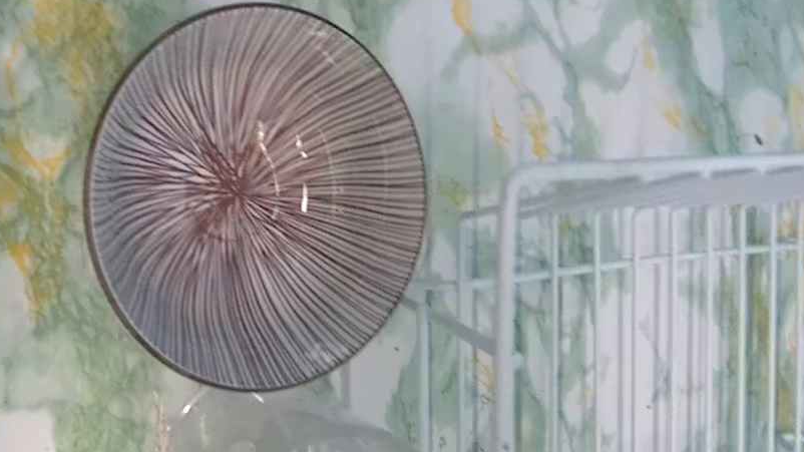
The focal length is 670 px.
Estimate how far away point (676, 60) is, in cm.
35.8
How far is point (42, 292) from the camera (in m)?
0.240
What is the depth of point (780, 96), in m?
0.393
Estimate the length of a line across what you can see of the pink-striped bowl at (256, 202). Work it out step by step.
True size ≈ 11.6 cm
Edges: (83, 197), (427, 197)
Size in pixels = 427 - 83 = 344 px
